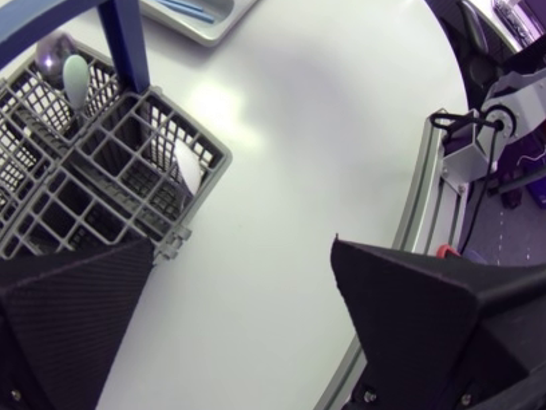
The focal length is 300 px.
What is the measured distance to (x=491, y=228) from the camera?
1560 mm

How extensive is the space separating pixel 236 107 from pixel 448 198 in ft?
0.93

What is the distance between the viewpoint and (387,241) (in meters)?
0.34

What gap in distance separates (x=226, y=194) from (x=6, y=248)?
0.20 metres

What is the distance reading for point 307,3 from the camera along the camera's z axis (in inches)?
15.21

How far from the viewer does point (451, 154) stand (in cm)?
33.2

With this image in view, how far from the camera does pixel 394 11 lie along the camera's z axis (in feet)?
1.56

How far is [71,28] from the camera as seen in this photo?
0.25 m

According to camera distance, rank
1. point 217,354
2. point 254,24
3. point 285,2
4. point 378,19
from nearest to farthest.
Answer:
point 217,354 < point 254,24 < point 285,2 < point 378,19

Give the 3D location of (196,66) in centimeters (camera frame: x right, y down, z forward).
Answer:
(-8.3, -15.1, 29.8)

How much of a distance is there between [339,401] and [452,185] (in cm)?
28.6

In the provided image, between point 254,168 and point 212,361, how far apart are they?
190 millimetres

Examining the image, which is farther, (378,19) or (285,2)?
(378,19)

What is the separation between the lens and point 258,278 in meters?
0.28

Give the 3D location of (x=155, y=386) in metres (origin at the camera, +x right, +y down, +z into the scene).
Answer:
(-0.098, 0.167, 0.223)

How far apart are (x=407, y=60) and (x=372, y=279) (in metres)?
0.48

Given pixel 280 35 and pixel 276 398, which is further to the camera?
pixel 280 35

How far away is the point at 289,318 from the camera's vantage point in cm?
27.9

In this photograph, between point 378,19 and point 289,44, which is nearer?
point 289,44

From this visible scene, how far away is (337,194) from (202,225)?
149 millimetres

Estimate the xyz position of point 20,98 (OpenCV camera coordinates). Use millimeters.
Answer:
(-145, -58, 122)

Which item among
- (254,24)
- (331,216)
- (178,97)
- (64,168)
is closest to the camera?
(64,168)

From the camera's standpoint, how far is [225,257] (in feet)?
0.89
